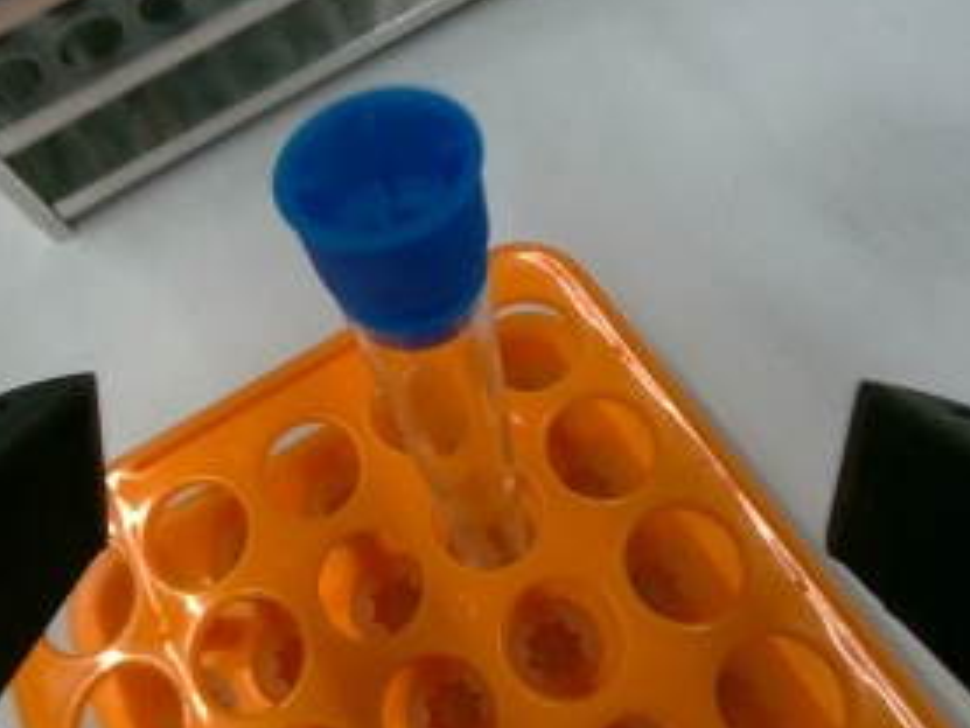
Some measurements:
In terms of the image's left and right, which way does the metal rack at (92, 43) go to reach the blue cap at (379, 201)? Right.
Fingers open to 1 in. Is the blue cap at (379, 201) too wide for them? No.
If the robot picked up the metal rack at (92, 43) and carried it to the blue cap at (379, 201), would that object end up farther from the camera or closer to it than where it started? Closer.
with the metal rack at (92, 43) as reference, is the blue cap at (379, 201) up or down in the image Down.
